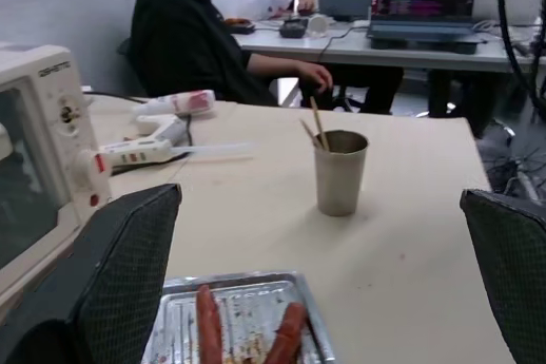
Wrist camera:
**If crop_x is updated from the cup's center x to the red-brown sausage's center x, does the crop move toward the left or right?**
Left.

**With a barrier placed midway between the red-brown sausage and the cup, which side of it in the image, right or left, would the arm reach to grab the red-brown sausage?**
Left.

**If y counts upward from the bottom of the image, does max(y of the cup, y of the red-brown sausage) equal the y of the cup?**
Yes.

